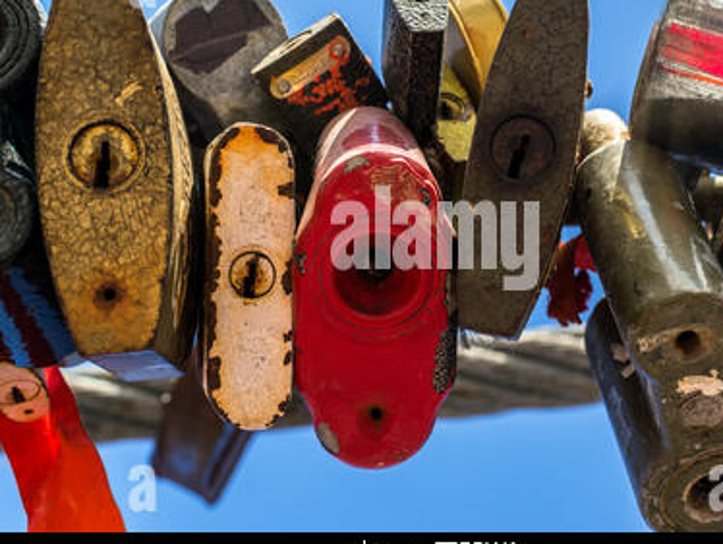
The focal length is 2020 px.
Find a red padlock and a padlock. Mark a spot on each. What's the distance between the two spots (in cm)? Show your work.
Red padlock: pixel (372, 293), depth ~ 28.6 cm
Padlock: pixel (115, 182), depth ~ 28.2 cm
Gap in the image plane ~ 3.9 cm
Depth gap = 28.6 - 28.2 = 0.4 cm
Straight-line distance = sqrt(gap in the image plane**2 + depth gap**2) = sqrt(3.9**2 + 0.4**2) = 3.9 cm
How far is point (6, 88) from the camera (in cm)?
28.6
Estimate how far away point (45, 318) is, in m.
0.290
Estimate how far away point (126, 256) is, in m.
0.279
